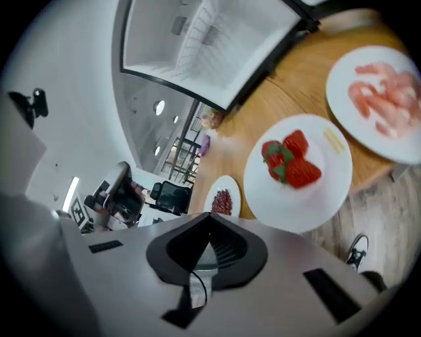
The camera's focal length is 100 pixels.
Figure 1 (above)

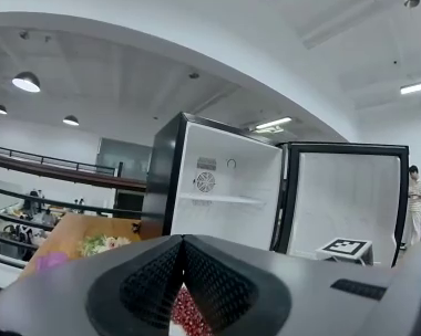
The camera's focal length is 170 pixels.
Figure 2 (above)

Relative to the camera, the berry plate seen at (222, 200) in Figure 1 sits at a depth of 23.1 centimetres.
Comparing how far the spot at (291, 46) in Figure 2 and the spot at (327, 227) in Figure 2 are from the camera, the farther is the spot at (291, 46) in Figure 2.
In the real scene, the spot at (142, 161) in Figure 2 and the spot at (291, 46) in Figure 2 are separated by 523.2 centimetres, point to point.
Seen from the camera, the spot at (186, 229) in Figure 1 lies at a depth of 7.0 centimetres.
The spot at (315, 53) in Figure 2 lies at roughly 242.7 centimetres from the camera.
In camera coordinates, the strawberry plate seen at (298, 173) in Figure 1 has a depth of 8.6 centimetres.
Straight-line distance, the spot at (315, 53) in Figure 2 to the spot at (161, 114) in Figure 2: 410.9 centimetres.
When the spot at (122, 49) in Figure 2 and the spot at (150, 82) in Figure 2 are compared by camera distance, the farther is the spot at (150, 82) in Figure 2.
